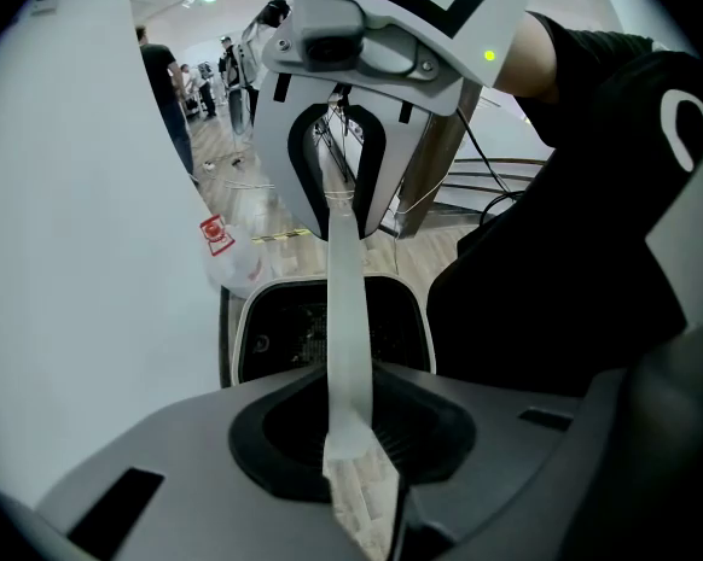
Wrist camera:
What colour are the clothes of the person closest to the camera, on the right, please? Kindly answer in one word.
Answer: Black
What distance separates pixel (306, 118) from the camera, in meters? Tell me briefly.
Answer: By my estimate, pixel (306, 118) is 0.07 m from the camera.
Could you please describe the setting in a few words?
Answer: Indoor room with wood-look flooring
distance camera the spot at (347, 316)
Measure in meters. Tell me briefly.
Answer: The depth at the spot at (347, 316) is 0.10 m.
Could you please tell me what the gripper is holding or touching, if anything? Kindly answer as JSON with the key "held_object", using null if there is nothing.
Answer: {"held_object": "long pale strip"}
